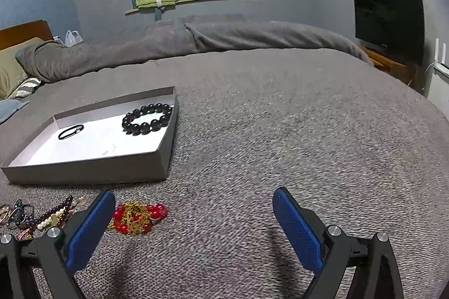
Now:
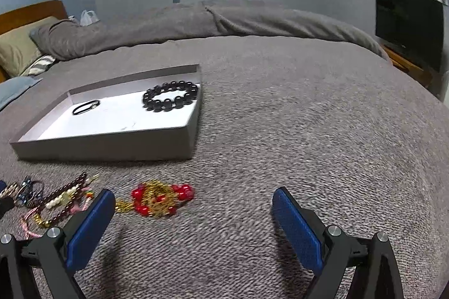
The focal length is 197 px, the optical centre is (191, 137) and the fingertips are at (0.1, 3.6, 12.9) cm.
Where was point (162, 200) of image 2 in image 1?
[138, 219]
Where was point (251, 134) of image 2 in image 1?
[221, 153]
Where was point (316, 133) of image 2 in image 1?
[287, 146]
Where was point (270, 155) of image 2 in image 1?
[239, 172]
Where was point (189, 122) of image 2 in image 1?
[160, 146]
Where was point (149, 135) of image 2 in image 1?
[127, 160]
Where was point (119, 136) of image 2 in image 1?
[100, 161]
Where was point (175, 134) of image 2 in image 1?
[148, 159]
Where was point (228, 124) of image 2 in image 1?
[201, 144]
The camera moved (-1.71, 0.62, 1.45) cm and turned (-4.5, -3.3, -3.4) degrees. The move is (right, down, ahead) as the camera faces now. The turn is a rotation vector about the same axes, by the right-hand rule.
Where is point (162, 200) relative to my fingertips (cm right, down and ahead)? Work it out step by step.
Match in image 1: (138, 219)
Lens distortion: too large to triangulate
Depth: about 14.1 cm
Right of the camera: about -2.2 cm
Down from the camera: about 4.8 cm
Offset = (right, down, depth) - fingertips = (-2.2, 4.8, 14.1) - (0.1, 3.6, 12.9) = (-2.3, 1.2, 1.2) cm
Would the fingertips close on that exact spot? maybe
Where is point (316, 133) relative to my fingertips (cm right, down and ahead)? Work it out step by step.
Match in image 1: (287, 146)
Lens distortion: too large to triangulate
Depth: about 18.0 cm
Right of the camera: about 13.3 cm
Down from the camera: about -0.4 cm
Offset = (right, down, depth) - fingertips = (13.3, -0.4, 18.0) - (0.1, 3.6, 12.9) = (13.2, -4.0, 5.1) cm
Would the fingertips close on that exact spot? no
